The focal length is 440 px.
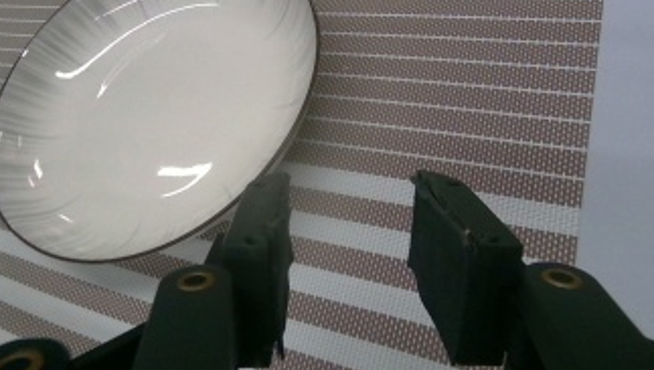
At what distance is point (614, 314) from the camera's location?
0.063 m

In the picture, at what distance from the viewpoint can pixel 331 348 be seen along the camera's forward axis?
0.173 meters

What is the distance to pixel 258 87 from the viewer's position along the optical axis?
0.223 metres

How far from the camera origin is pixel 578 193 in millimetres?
171

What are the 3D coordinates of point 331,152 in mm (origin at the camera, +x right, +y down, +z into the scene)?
(2, -15, 204)

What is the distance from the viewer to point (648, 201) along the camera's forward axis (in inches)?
6.46

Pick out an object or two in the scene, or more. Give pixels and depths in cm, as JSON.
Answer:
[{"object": "plate", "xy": [146, 94], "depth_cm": 24.3}]

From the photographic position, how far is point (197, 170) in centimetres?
21.4

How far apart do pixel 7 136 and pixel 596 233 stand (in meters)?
0.279

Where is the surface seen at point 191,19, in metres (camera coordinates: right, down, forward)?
(-0.079, -0.096, 0.251)

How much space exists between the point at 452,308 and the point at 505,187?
0.113m

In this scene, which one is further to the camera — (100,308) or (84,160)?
(84,160)

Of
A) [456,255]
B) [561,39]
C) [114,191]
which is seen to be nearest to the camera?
[456,255]

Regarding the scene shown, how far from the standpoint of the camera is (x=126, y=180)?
22.5cm

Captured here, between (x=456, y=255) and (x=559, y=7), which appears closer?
(x=456, y=255)

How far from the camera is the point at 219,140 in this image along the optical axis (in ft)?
0.715

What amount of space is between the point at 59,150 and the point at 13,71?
52 millimetres

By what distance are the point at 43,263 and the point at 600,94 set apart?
274mm
